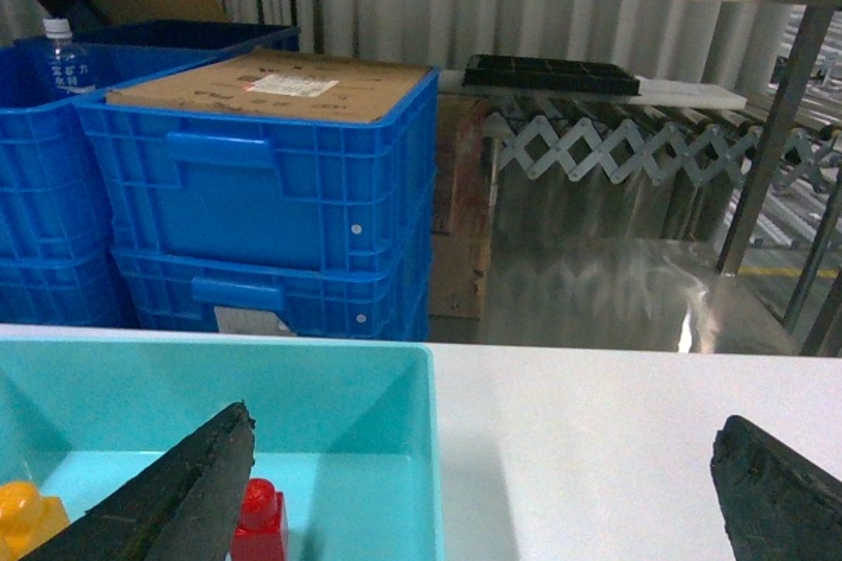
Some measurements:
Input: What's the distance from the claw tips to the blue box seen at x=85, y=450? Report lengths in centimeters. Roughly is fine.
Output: 43 cm away.
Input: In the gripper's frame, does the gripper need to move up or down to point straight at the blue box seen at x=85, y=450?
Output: Move down.
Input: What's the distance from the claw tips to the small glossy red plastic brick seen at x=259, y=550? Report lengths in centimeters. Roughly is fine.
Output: 29 cm away.
